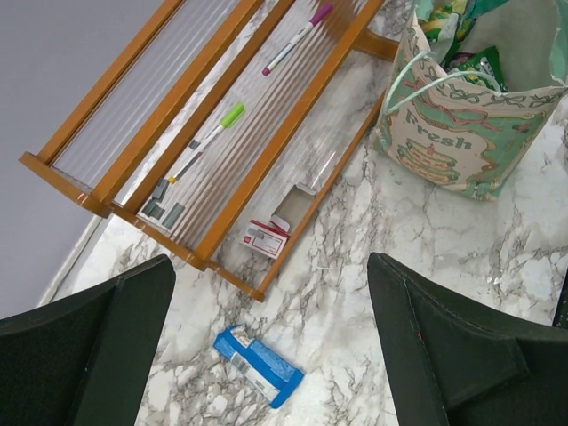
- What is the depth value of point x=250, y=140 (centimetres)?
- Depth: 45.6 centimetres.
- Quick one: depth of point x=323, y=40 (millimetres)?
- Looks like 487 millimetres.
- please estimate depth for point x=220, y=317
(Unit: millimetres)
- Estimated at 538 millimetres.
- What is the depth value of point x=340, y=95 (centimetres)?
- 62.9 centimetres from the camera.
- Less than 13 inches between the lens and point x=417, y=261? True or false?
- False.
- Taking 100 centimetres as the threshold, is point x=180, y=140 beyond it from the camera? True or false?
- False.
